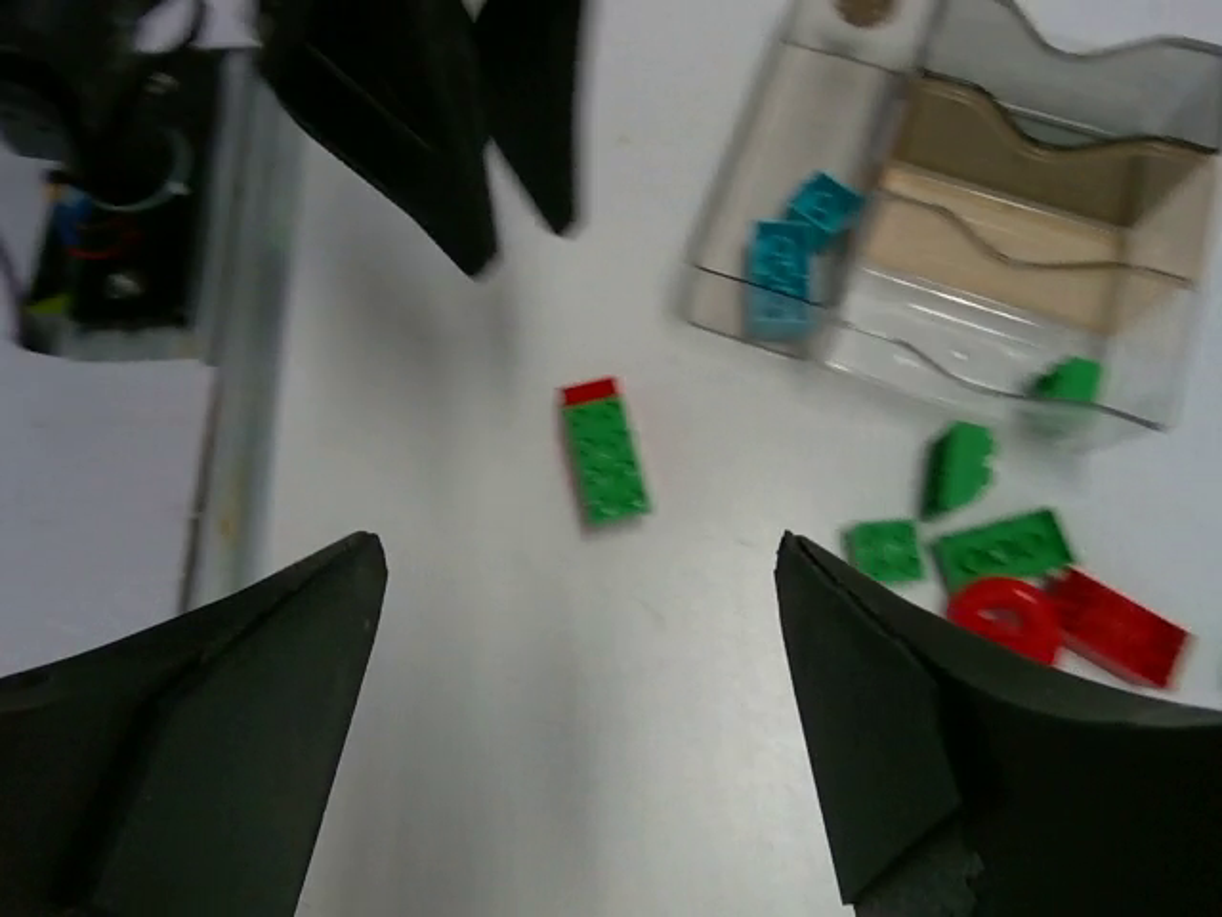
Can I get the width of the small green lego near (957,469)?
around 3.3 centimeters
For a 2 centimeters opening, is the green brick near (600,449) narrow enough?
no
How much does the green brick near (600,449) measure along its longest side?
around 6.4 centimeters
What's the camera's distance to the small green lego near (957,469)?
around 37.1 centimeters
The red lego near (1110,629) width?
around 3.5 centimeters
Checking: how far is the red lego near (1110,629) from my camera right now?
around 35.3 centimeters
